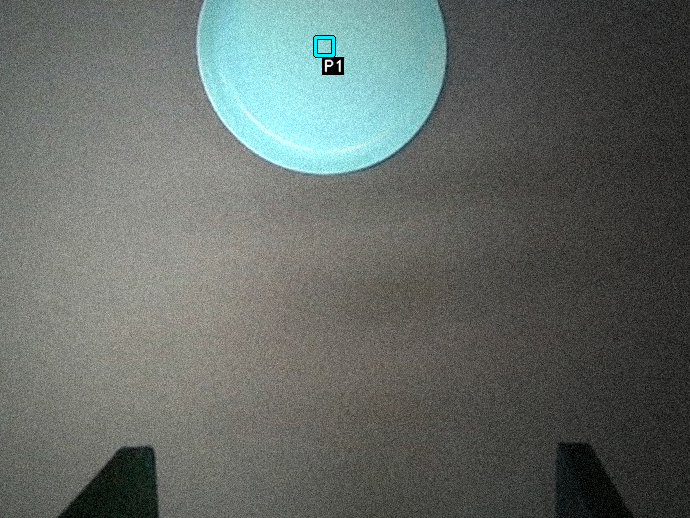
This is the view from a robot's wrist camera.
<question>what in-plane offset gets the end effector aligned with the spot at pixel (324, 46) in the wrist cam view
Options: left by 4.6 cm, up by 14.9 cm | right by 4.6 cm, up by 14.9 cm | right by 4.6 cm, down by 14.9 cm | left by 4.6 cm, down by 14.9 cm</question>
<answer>left by 4.6 cm, up by 14.9 cm</answer>
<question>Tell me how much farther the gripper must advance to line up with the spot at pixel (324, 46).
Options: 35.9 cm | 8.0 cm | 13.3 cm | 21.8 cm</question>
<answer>35.9 cm</answer>
